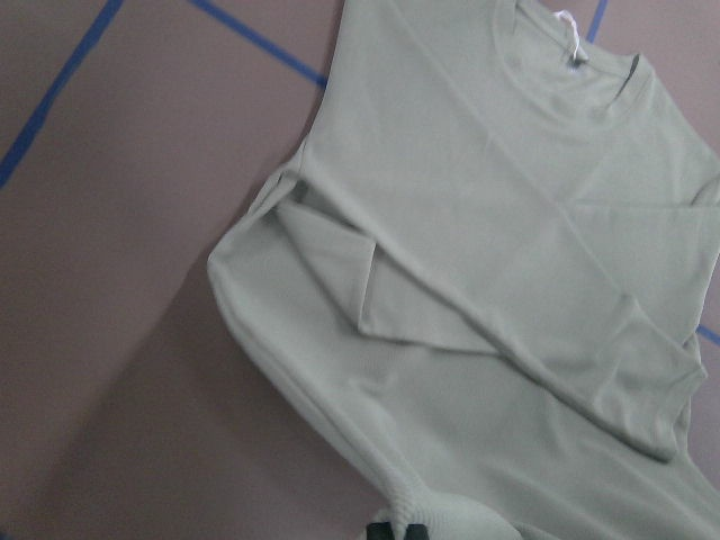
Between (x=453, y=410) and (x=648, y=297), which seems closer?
(x=453, y=410)

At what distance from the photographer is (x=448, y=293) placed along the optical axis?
473 millimetres

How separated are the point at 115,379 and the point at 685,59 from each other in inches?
27.64

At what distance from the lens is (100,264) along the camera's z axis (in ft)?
1.230

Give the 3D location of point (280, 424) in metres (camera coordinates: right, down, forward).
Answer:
(-0.062, 0.118, 0.408)

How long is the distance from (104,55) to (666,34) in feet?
2.003

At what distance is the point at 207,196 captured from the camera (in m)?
0.406

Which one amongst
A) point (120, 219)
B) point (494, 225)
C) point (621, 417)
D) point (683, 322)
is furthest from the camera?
point (683, 322)

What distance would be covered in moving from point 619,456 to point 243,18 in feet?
1.767

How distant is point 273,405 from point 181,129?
0.225 meters

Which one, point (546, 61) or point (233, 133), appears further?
point (546, 61)

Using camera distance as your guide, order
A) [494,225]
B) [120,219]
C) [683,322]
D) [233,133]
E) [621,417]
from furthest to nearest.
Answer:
1. [683,322]
2. [621,417]
3. [494,225]
4. [233,133]
5. [120,219]

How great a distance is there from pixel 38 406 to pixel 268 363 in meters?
0.156

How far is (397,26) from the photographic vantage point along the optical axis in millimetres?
482

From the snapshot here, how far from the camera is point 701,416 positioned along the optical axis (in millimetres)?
574

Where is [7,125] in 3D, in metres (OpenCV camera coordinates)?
(-0.246, -0.103, 0.362)

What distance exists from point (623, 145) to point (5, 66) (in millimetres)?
574

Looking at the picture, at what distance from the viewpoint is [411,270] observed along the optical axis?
1.515ft

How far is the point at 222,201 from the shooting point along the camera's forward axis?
409 mm

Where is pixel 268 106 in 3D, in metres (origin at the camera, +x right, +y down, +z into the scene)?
(-0.076, -0.137, 0.430)

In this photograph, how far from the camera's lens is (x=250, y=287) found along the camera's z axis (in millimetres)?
411

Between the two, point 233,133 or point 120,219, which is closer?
point 120,219

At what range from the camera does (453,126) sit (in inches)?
19.41
